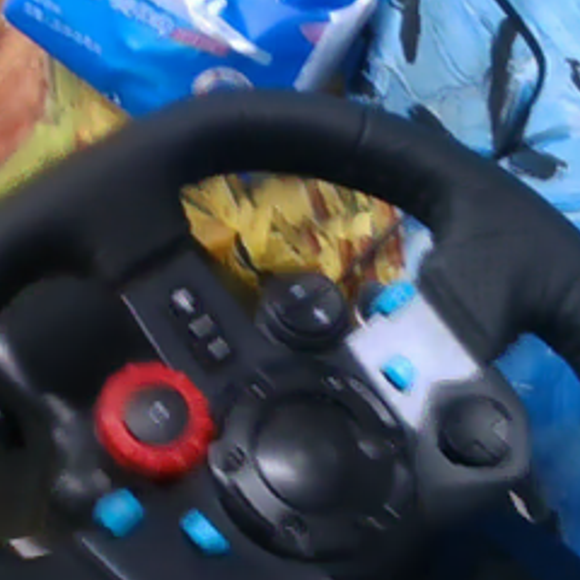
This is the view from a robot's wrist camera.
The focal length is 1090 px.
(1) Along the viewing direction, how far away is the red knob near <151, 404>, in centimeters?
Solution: 34.8
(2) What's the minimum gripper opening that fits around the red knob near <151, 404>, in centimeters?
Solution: 3.8
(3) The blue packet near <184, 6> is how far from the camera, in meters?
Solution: 0.462
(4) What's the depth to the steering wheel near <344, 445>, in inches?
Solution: 14.3
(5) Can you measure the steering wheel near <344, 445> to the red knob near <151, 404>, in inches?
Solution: 2.7
